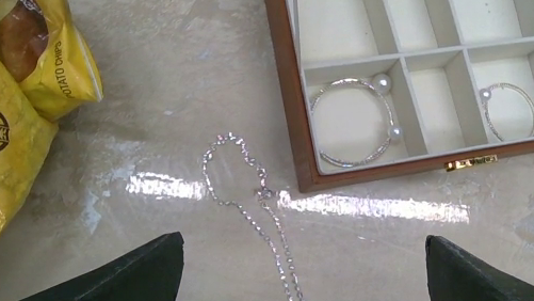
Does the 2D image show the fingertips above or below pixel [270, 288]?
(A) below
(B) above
B
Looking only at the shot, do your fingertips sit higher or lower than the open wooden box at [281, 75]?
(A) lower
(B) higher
A
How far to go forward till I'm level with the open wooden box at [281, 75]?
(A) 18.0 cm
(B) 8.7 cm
A
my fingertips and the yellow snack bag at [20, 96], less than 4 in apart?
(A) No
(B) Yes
A
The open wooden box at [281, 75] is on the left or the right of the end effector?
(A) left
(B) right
A
